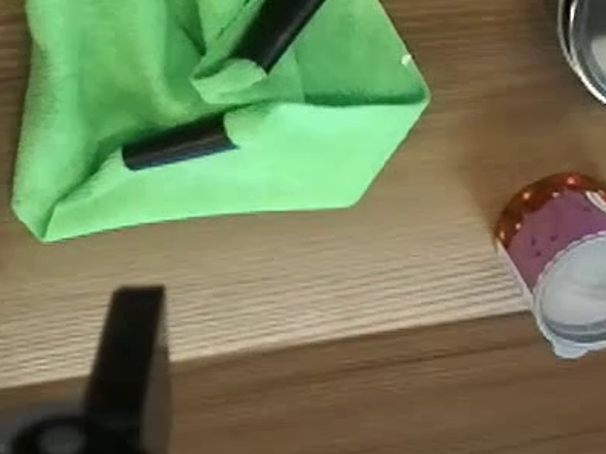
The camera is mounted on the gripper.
Operator: Work out how far the crumpled green cloth at (143, 9) is from the camera's viewpoint. It may not be in the frame, in which case answer 'N/A'.
Robot: 18.1 in
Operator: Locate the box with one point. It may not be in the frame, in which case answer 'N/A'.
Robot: N/A
